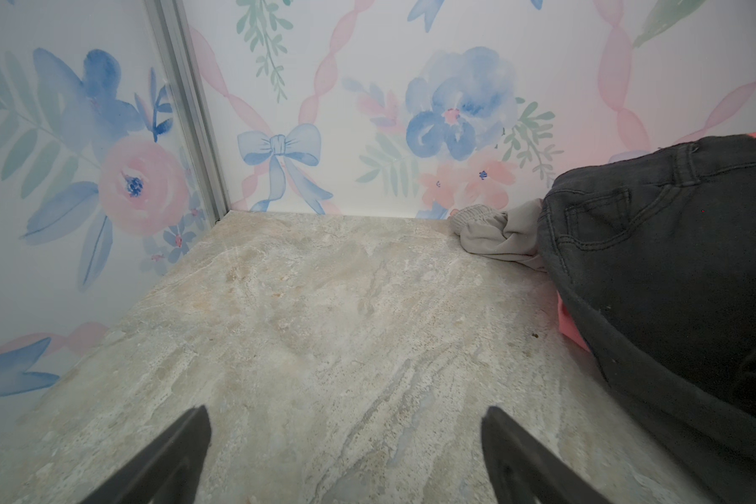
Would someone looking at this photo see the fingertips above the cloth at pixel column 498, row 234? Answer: no
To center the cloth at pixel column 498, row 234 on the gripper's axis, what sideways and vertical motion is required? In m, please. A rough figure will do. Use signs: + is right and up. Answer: [0.20, -0.05]
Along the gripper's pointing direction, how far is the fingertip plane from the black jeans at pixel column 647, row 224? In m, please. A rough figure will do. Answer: 0.15
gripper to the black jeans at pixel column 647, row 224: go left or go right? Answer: right
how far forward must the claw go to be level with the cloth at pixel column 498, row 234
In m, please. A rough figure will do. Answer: 0.27
